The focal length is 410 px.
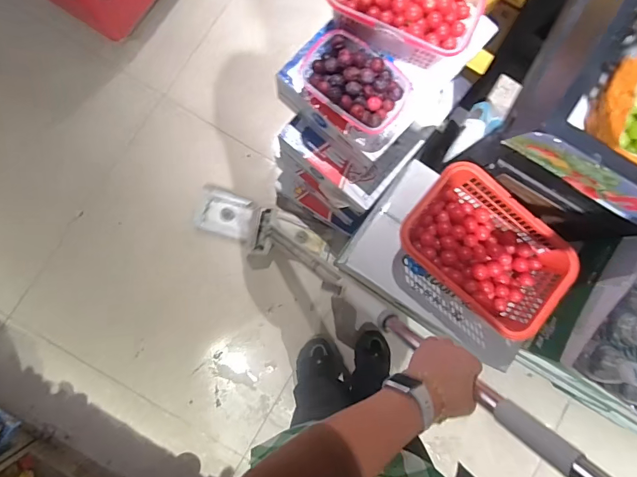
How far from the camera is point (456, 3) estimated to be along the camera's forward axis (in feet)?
2.50

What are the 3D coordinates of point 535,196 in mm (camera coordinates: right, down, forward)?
(433, -86, 809)

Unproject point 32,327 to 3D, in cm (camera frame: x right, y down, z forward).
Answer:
(-81.7, 25.3, 120.1)

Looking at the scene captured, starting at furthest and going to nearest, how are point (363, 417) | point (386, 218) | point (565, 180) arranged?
point (386, 218), point (565, 180), point (363, 417)

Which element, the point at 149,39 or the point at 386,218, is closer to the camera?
the point at 386,218

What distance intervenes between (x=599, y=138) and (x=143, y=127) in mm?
1168

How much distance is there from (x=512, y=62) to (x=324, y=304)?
3.241ft

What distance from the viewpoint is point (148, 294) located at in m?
1.26

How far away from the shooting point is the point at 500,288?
0.78 metres

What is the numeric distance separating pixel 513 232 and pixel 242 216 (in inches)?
28.91

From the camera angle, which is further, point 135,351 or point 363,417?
point 135,351

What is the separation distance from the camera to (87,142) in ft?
3.94

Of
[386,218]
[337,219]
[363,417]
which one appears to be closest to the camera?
[363,417]

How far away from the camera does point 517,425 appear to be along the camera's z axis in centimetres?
44.5

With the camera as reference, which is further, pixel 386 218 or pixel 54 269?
pixel 54 269

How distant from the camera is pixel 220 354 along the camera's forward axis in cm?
124.6

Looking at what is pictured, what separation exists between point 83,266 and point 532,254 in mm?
1185

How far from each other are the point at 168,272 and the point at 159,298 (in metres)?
0.08

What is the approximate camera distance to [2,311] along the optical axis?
1197 mm

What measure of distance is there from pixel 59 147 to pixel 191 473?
1.01m

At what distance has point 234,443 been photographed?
1.23 metres

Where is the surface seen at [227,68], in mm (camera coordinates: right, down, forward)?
(-286, -538, 1278)

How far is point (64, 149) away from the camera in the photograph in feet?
3.88
